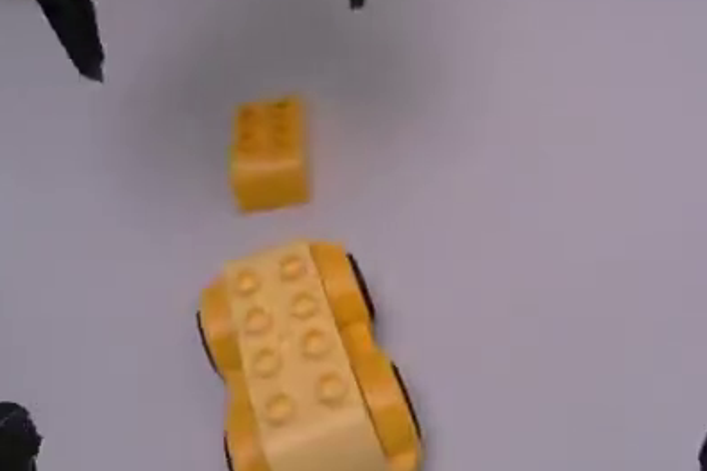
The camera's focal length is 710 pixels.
Give me the width of the block at 269,142, please. Use centimeters.
3.2 centimetres
Could you estimate how far the block at 269,142 is from the camera? Use centimeters.
30.9 centimetres
